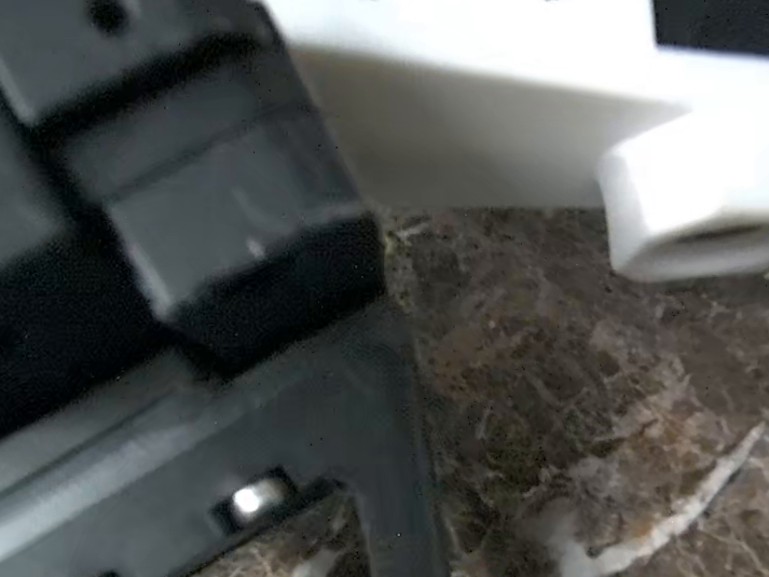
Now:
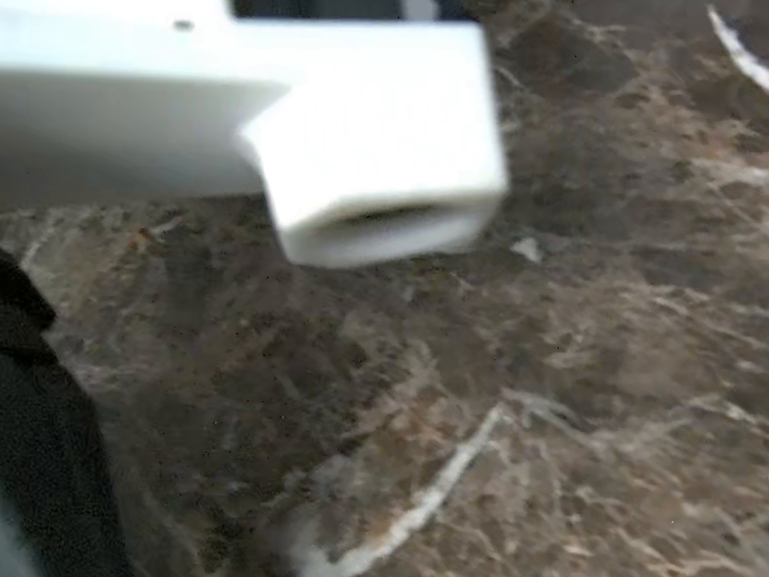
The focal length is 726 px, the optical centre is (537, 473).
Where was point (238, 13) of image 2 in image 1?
[658, 41]
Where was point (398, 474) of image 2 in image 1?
[656, 480]
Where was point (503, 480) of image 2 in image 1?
[768, 497]
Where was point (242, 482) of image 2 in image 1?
[497, 472]
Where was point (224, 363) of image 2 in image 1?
[475, 360]
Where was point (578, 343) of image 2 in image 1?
out of view
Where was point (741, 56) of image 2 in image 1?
out of view
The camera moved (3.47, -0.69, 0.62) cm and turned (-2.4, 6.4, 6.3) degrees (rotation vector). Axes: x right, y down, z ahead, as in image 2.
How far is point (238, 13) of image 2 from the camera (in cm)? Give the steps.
In image 1: (658, 41)
Lens distortion: small, but non-square pixels can throw off triangulation
Estimated depth: about 8.5 cm
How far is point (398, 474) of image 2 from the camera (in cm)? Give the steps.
In image 1: (656, 480)
Lens distortion: small
Corrected for the turn = (656, 480) rotated by (2.4, -6.4, -6.3) degrees = (572, 441)
Parallax in x = 572 - 398 = 174 px
Pixels from centre = 572 - 537 = 35 px
Depth = (focal length * move right - pixels from centre * move ahead) / parallax = (726 * 3.47 - 35 * 0.62) / 174 = (2519.22 - 21.7) / 174 = 2497.52 / 174 = 14.4 cm
